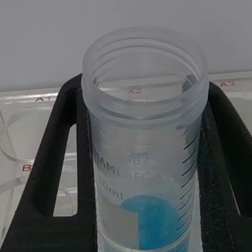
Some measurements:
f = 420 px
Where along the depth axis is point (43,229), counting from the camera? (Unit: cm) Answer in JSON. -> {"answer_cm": 7.7}
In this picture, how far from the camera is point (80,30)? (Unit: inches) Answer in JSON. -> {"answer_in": 10.5}
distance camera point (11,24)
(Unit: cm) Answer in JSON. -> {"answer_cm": 26.1}
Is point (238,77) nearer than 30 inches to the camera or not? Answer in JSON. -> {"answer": true}
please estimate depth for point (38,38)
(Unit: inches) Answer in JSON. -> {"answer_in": 10.6}
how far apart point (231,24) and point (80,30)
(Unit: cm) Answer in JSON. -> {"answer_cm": 9.7}
